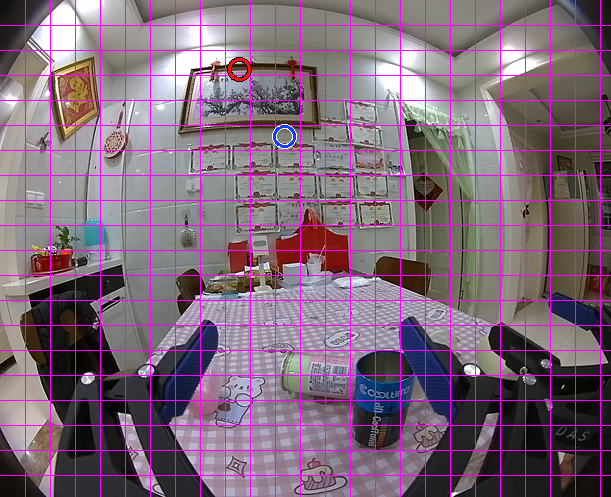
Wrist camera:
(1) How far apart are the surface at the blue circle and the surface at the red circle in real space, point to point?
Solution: About 67cm, straight-line.
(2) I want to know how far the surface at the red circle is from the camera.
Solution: Depth: 125cm.
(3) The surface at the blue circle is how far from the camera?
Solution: I'd estimate 141cm.
